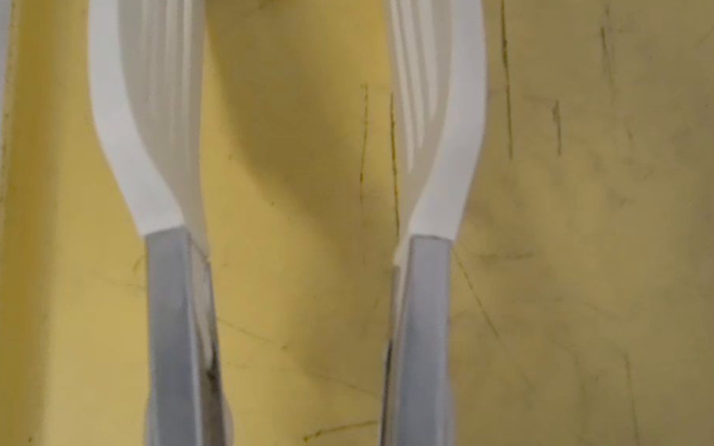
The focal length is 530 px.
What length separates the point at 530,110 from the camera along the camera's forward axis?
151mm

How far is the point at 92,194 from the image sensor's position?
131 mm

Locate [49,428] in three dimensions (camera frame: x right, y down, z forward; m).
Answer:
(-0.077, 0.048, 0.123)

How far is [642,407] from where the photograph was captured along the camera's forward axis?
0.473 ft

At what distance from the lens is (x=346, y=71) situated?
14.5 cm

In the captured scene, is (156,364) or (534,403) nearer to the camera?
(156,364)

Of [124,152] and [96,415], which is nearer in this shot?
[124,152]

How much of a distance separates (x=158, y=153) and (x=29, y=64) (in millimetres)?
79

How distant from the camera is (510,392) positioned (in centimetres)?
14.0

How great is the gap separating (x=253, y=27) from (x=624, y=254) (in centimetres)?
11.4

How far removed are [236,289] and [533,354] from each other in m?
0.079

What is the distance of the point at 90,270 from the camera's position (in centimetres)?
12.9

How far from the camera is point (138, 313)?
12.9cm

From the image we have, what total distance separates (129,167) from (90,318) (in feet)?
0.221

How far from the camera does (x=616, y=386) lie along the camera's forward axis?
0.472 ft

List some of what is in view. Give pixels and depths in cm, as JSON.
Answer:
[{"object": "yellow tray", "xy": [711, 192], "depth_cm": 15.5}]

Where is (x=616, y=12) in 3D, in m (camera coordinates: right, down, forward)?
(0.070, -0.054, 0.158)

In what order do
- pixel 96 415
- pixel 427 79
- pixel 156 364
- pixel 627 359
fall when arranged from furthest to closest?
1. pixel 627 359
2. pixel 96 415
3. pixel 427 79
4. pixel 156 364
